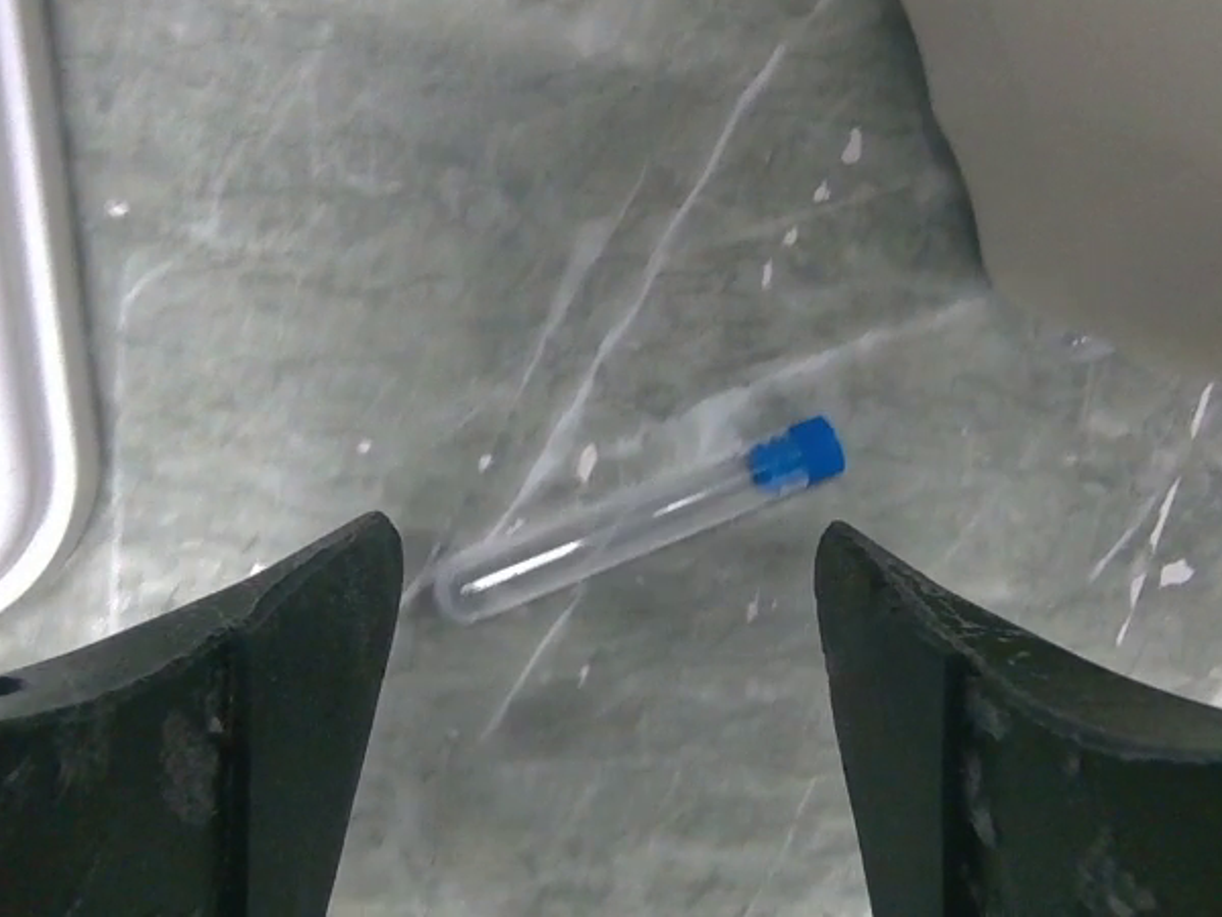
1. If the photo were cut vertically halfway between the blue cap at (797, 459) and the test tube, would the blue cap at (797, 459) be on the right or left piece?
(A) left (B) right
B
2. Suppose the blue cap at (797, 459) stays put and the test tube is blown away from it. Would the test tube drift to the right in the photo?
(A) no (B) yes
A
